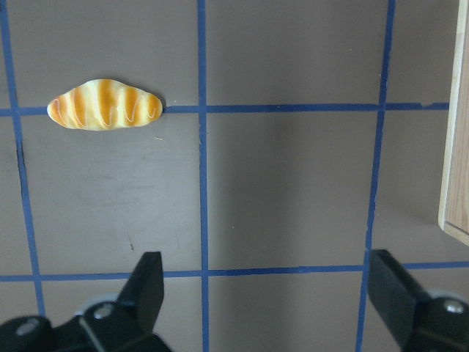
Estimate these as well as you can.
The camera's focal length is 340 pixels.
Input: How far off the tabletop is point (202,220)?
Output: 0.0 centimeters.
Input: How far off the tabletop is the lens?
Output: 42.4 centimeters.
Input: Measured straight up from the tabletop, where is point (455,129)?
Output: 3.6 centimeters.
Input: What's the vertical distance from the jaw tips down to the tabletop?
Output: 27.9 centimeters.
